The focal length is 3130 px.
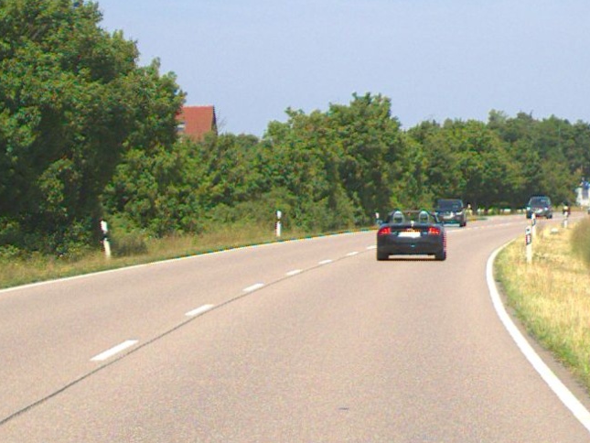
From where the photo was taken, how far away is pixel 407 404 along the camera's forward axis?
75.8 ft

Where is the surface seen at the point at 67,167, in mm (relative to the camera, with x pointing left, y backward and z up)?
(5575, -76936, 1302)

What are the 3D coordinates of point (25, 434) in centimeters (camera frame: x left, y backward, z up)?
(169, -1966, -132)

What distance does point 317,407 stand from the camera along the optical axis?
73.9 feet

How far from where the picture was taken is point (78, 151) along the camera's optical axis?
78.8m

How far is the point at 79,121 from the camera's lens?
78.7 meters

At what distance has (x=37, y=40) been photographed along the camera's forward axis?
76.0 metres

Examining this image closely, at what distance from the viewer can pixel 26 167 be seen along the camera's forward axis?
7552 centimetres

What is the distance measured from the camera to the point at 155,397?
23.7m

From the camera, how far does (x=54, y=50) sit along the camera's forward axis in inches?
3015

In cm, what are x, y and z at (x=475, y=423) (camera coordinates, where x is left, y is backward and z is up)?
(-122, -2114, -135)

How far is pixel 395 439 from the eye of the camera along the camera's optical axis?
19.7 meters

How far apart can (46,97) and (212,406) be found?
5363 cm
